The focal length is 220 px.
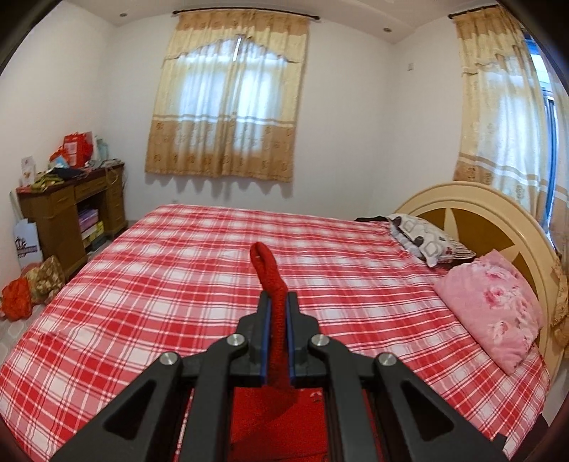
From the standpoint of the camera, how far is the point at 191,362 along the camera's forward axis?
66 millimetres

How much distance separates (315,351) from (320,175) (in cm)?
222.5

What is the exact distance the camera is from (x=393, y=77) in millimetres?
1637

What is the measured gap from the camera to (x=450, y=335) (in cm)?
51.4

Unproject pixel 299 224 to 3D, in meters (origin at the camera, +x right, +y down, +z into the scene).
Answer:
(0.129, -0.107, 1.309)

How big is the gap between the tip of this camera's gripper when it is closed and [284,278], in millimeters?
639

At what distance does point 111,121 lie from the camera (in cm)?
160.4

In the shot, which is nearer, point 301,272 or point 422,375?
point 422,375

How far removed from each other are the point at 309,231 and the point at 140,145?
1.989 m

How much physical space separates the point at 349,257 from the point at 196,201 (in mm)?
1740

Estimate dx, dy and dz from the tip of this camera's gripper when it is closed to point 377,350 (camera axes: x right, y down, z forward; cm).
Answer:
(26.7, 25.7, 35.6)

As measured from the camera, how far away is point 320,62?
1.627 metres

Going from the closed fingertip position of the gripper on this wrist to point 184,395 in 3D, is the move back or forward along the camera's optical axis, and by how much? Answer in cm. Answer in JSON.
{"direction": "back", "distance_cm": 7.6}

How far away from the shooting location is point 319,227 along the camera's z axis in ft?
4.252

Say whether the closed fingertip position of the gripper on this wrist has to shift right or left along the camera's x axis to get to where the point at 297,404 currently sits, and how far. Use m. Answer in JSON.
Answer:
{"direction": "right", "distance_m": 0.039}

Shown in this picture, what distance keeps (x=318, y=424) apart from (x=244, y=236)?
846mm

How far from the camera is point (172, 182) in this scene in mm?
2029

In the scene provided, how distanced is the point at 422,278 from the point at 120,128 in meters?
2.925

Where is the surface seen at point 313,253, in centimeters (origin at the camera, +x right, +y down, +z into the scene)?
(15.9, 5.4, 96.4)

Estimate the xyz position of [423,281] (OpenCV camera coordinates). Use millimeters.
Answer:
(663, 183, 819)

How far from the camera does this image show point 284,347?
96 mm

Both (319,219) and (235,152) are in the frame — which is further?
(235,152)

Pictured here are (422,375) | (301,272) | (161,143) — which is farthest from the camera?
(161,143)

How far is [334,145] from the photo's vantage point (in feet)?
6.590

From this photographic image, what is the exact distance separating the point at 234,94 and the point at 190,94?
0.445 metres

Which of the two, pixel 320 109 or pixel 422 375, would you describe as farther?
pixel 320 109

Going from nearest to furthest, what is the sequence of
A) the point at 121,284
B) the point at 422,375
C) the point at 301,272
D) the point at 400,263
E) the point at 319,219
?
1. the point at 422,375
2. the point at 121,284
3. the point at 301,272
4. the point at 400,263
5. the point at 319,219
